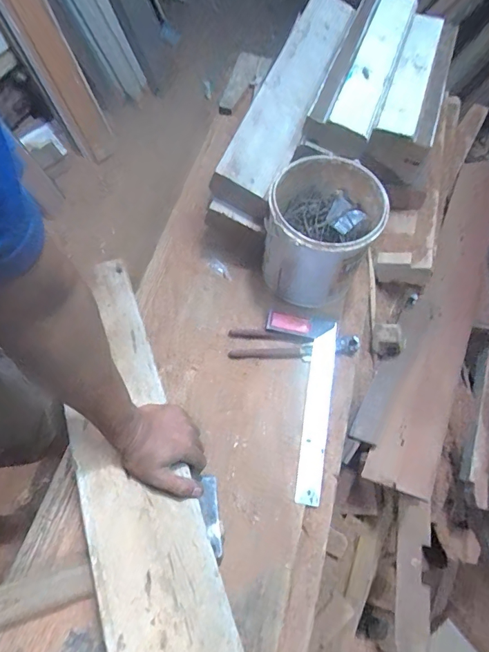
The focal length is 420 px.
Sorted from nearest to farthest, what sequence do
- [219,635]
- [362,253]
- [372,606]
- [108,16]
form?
[219,635]
[362,253]
[372,606]
[108,16]

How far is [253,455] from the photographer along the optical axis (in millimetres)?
649

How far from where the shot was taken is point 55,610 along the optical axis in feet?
1.767

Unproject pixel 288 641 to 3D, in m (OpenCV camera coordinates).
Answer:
(0.059, 0.428, 0.564)

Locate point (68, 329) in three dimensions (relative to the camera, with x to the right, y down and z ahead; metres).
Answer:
(-0.167, 0.004, 0.395)

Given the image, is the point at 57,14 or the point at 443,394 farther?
the point at 57,14

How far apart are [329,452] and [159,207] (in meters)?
1.304

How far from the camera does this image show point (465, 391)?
872 mm

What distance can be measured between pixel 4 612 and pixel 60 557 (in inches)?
3.18

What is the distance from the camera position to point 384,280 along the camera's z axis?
0.852 metres

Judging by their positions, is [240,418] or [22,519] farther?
[22,519]

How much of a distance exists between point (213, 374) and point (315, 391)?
0.174 meters

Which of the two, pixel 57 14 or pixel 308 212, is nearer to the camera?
pixel 308 212

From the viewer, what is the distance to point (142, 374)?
2.052 feet

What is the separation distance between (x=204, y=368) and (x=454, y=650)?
1.255 metres

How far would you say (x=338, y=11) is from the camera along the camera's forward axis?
885 millimetres

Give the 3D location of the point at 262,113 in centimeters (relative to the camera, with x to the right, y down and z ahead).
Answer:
(3.3, -37.7, 74.0)

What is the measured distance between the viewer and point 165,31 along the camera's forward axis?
1954 millimetres

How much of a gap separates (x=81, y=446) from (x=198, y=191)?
63.3 centimetres

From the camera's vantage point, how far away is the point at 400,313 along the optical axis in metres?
0.879

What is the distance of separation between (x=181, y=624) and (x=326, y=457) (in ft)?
0.985

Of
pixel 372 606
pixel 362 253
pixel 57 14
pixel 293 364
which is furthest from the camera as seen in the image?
pixel 57 14

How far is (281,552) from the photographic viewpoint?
593 millimetres
